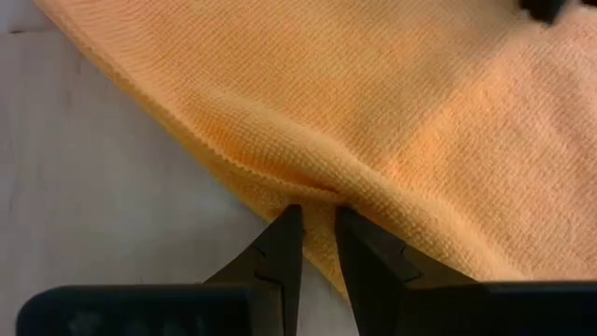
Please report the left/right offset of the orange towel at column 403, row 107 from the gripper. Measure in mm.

right 29

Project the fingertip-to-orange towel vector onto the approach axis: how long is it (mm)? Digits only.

18

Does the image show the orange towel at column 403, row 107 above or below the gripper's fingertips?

above

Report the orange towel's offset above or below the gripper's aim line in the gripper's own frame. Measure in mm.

up 37

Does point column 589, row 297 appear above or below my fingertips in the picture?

below

